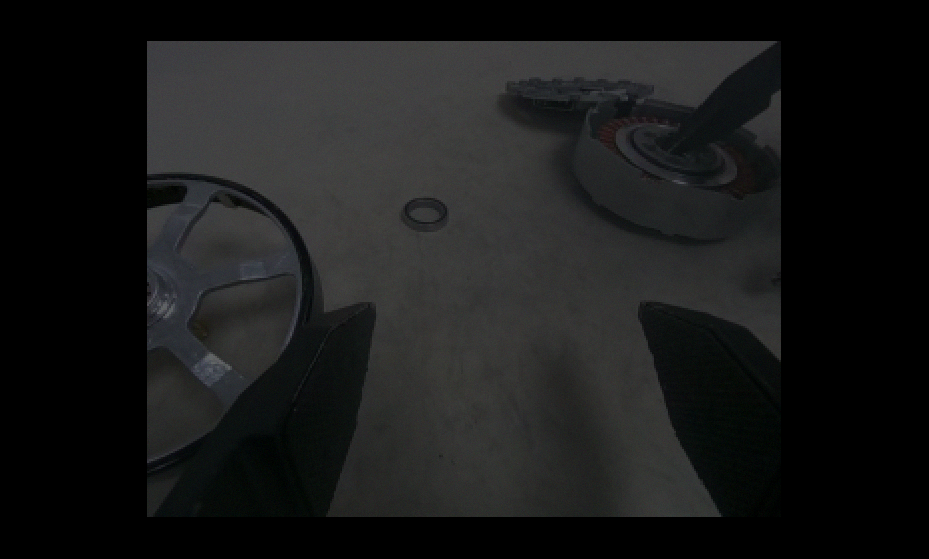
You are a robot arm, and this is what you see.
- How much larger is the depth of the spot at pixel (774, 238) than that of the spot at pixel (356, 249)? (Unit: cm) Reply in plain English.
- Depth-wise, the spot at pixel (774, 238) exceeds the spot at pixel (356, 249) by 2.5 cm.
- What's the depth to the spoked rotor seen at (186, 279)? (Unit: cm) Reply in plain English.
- The spoked rotor seen at (186, 279) sits 8.4 cm from the camera.
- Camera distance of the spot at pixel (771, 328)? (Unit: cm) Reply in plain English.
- From the lens, the spot at pixel (771, 328) is about 12.4 cm away.
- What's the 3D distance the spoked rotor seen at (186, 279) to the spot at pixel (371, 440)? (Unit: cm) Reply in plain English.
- The distance separating the spoked rotor seen at (186, 279) and the spot at pixel (371, 440) is roughly 5.5 cm.
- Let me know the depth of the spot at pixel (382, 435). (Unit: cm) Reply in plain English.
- The distance from the camera to the spot at pixel (382, 435) is 9.2 cm.
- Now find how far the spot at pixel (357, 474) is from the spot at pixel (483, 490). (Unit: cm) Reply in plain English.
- The spot at pixel (357, 474) lies at a distance from the spot at pixel (483, 490) of about 2.8 cm.
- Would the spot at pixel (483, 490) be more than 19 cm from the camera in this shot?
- no
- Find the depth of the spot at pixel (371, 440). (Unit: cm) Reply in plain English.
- The estimated depth of the spot at pixel (371, 440) from the camera is 9.1 cm.
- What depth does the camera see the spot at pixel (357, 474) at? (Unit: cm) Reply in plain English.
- In camera coordinates, the spot at pixel (357, 474) has a depth of 8.5 cm.
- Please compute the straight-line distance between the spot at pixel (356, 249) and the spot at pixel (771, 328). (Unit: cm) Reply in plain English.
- The estimated distance from the spot at pixel (771, 328) to the spot at pixel (356, 249) is 14.0 cm.
